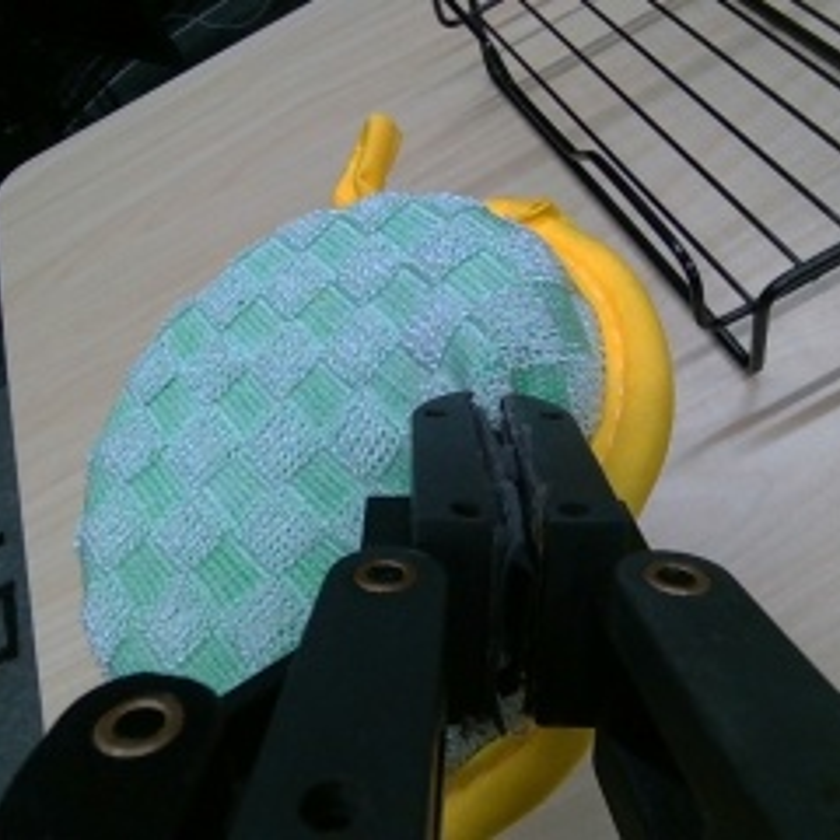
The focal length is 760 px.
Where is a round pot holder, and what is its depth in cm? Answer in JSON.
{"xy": [411, 299], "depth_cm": 13.1}
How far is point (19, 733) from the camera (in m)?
0.960
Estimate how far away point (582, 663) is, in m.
0.080
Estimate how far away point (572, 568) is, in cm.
7.9
